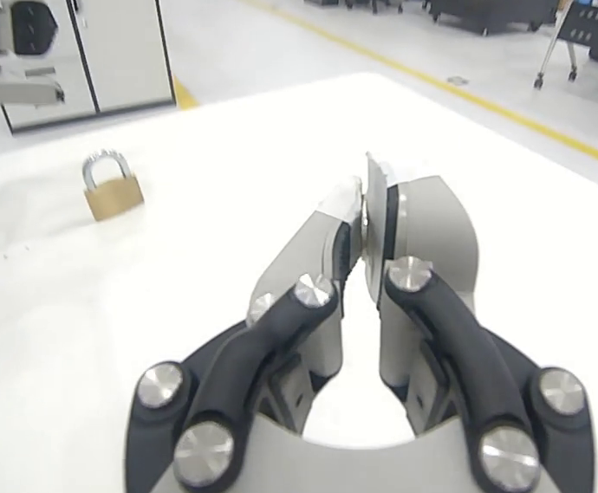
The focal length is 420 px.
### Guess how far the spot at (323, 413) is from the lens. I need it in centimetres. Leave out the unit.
25

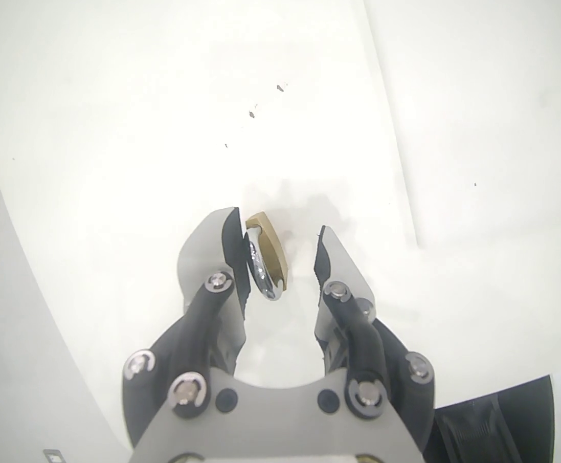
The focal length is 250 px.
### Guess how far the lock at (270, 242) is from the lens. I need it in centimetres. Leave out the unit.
14

